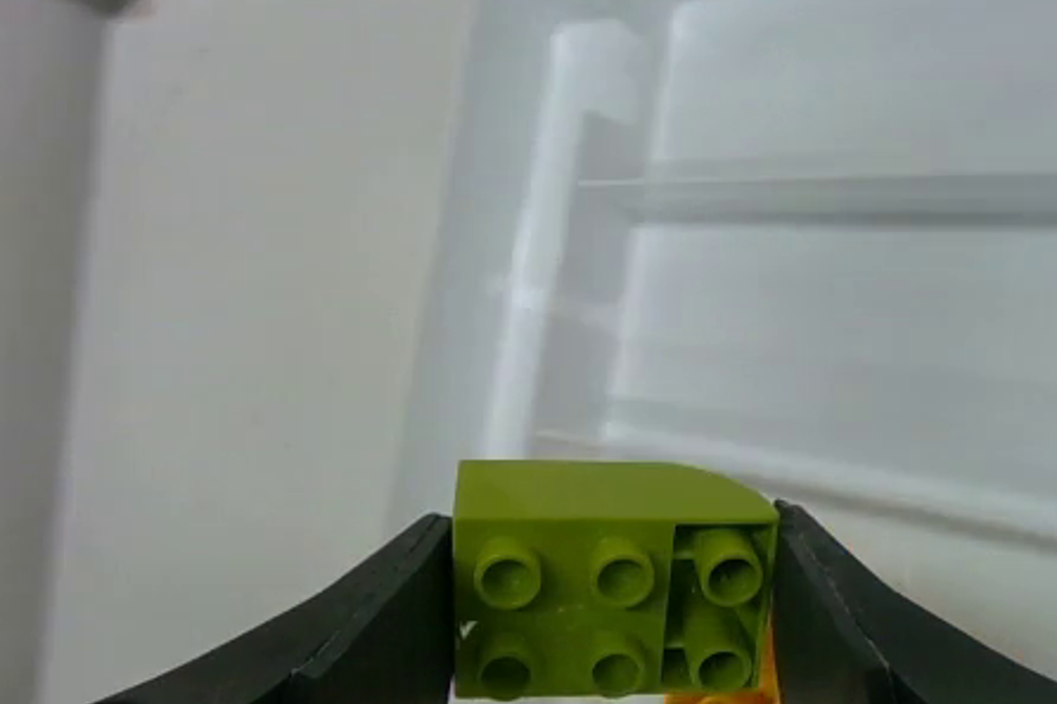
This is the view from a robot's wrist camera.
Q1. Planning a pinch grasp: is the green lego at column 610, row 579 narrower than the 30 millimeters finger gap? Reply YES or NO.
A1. NO

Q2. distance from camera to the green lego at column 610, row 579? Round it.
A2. ~13 centimeters

